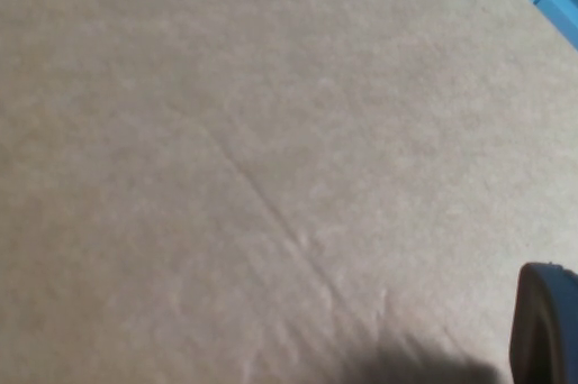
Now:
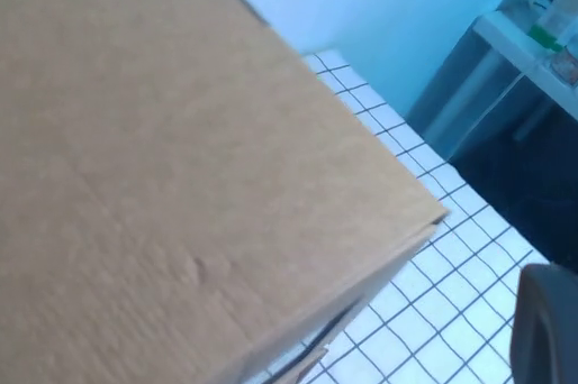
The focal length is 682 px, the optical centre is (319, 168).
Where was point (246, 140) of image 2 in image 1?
[492, 118]
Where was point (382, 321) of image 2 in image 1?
hidden
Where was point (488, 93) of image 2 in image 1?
hidden
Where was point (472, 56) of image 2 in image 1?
hidden
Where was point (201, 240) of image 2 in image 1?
[479, 334]
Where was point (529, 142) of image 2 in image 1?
hidden
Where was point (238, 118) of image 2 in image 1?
[471, 74]
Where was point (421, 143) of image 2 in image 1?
hidden
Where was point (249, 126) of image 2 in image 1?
[489, 91]
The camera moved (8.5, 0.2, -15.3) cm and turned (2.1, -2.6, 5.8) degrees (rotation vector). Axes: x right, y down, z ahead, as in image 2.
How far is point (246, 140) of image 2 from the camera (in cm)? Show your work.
Match in image 1: (492, 118)
Lens distortion: small
Without the rotation = (492, 118) rotated by (-2.1, 2.6, -5.8) degrees = (520, 124)
Parallax in x = 520 − 246 = 274 px
Pixels from centre = 520 − 319 = 201 px
Depth = (focal length × move right − pixels from centre × move ahead) ÷ parallax = (682 × 8.5 − 201 × (-15.3)) ÷ 274 = (5797 − (-3075.3)) ÷ 274 = 8872.3 ÷ 274 = 32.4 cm
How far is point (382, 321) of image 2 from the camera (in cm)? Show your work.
Match in image 1: hidden, so can't triangulate
Depth ≈ 65.7 cm
